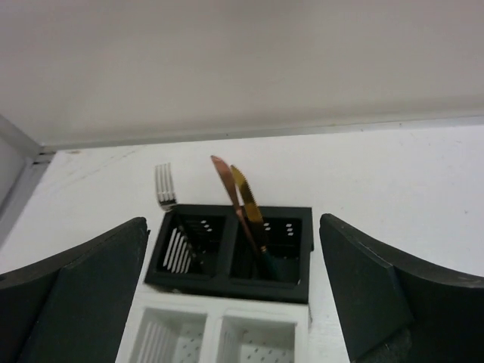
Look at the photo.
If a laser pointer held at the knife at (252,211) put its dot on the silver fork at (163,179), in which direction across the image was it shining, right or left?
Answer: Left.
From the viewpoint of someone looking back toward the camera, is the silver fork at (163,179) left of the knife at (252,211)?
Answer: No.
